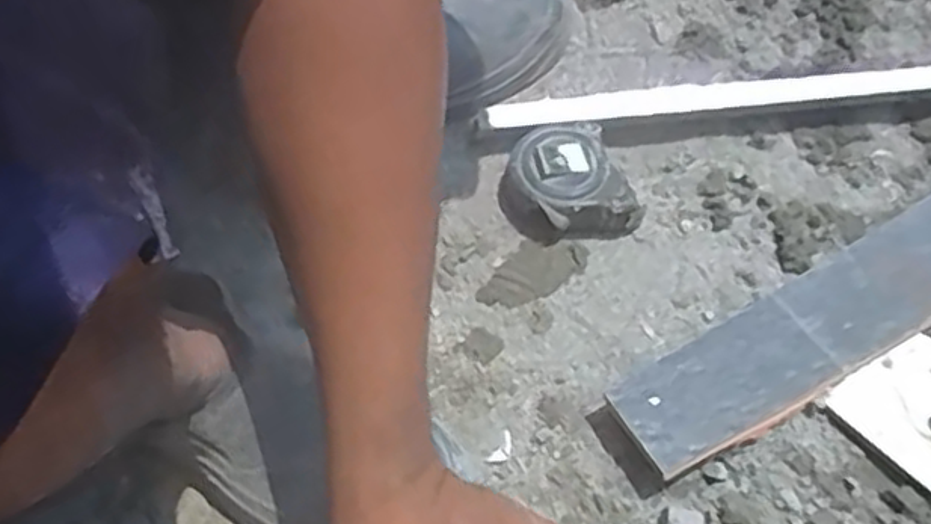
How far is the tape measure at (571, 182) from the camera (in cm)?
61.2
